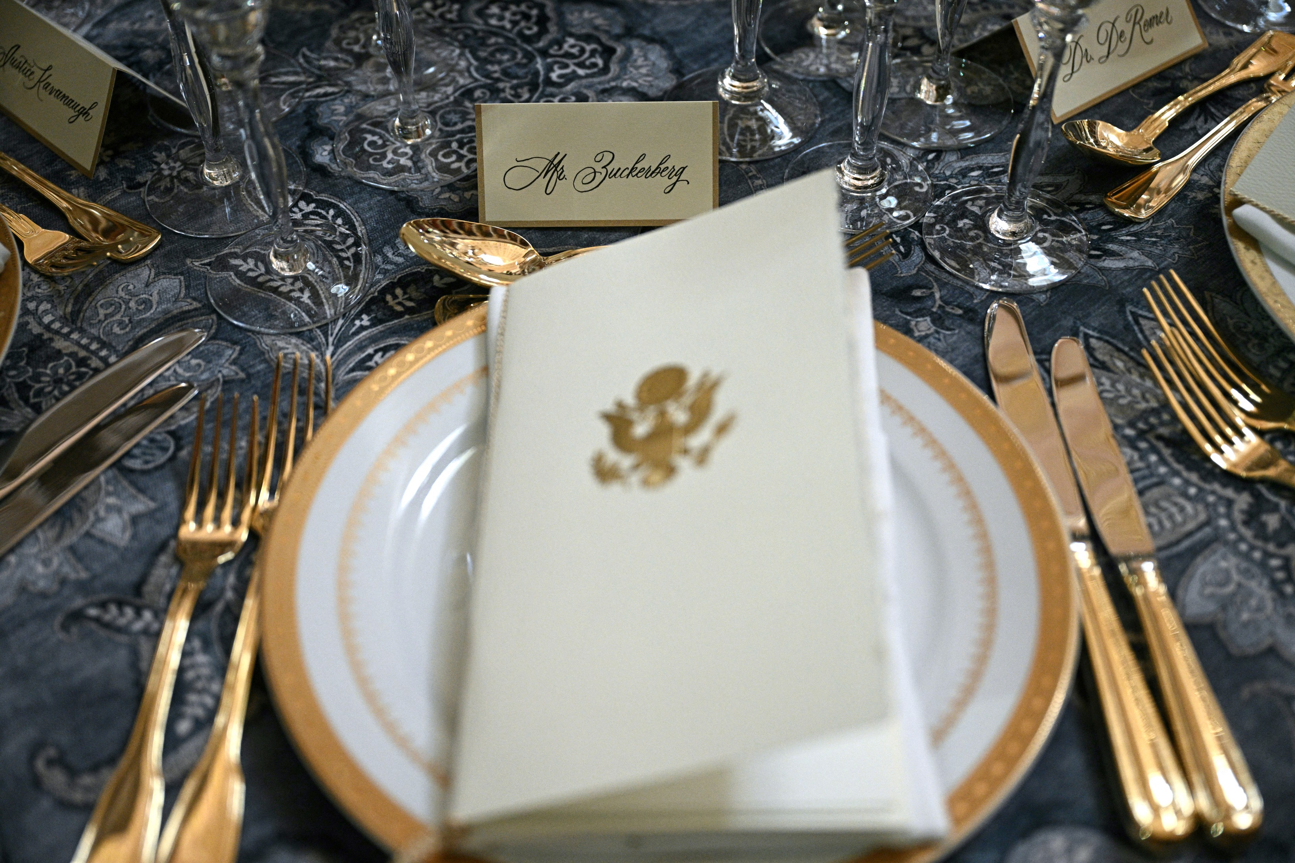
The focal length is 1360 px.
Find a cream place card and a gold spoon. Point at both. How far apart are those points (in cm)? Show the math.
Cream place card: pixel (596, 162), depth ≈ 51.2 cm
Gold spoon: pixel (478, 250), depth ≈ 49.3 cm
Difference in the image plane ≈ 5.5 cm
Depth difference = 51.2 - 49.3 = 1.9 cm
Straight-line distance = √(difference in the image plane² + depth difference²) = √(5.5² + 1.9²) = 5.8 cm
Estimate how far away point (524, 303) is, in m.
0.411
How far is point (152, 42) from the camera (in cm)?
63.4
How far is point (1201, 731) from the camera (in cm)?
36.3
